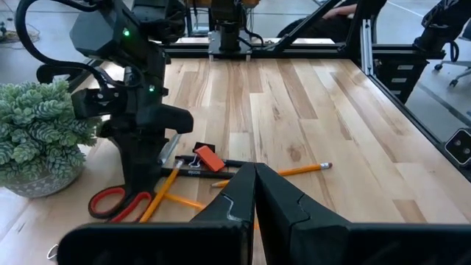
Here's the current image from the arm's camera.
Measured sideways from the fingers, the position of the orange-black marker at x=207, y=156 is 5.5 centimeters to the left.
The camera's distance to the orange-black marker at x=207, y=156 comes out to 36.4 centimeters.
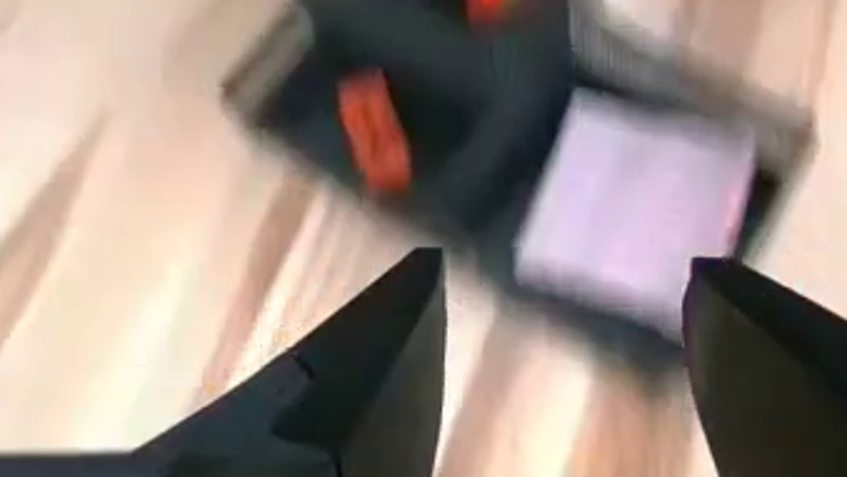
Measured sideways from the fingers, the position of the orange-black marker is 6.4 centimeters to the left.
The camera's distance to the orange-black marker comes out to 33.6 centimeters.
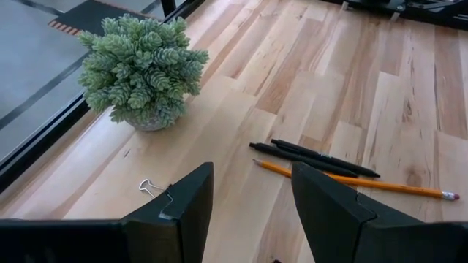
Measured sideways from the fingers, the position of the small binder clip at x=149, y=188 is 12.0 centimeters to the left.
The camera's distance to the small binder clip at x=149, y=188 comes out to 29.9 centimeters.
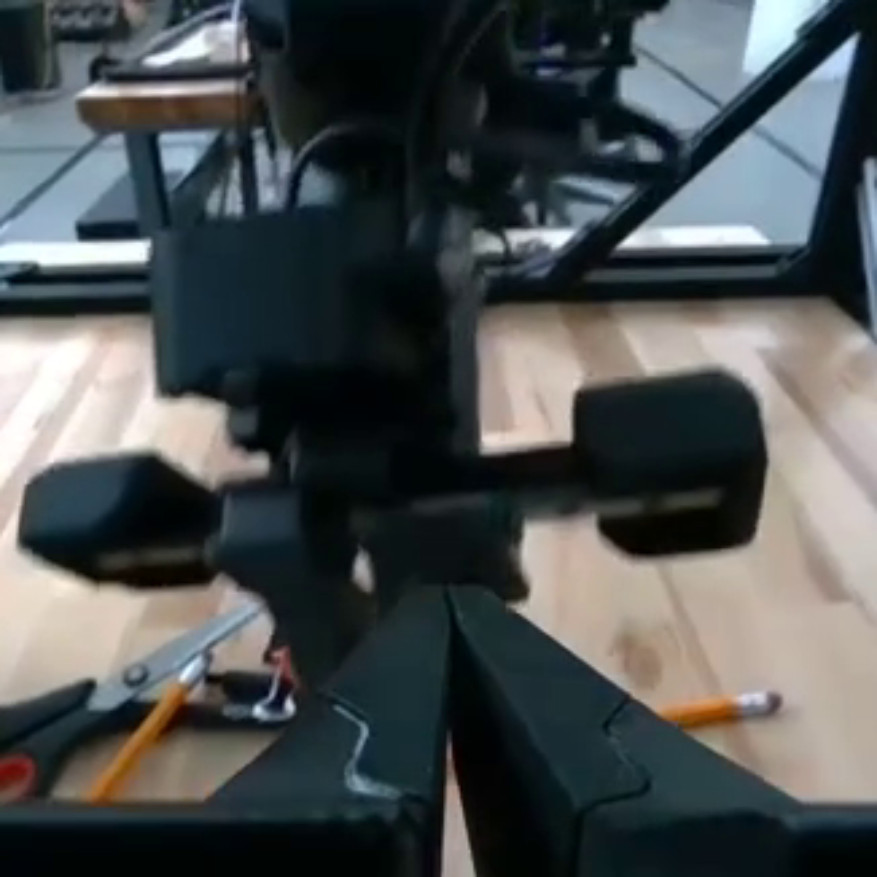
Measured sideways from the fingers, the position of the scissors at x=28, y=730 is 15.4 centimeters to the left.
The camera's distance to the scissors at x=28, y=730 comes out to 35.2 centimeters.
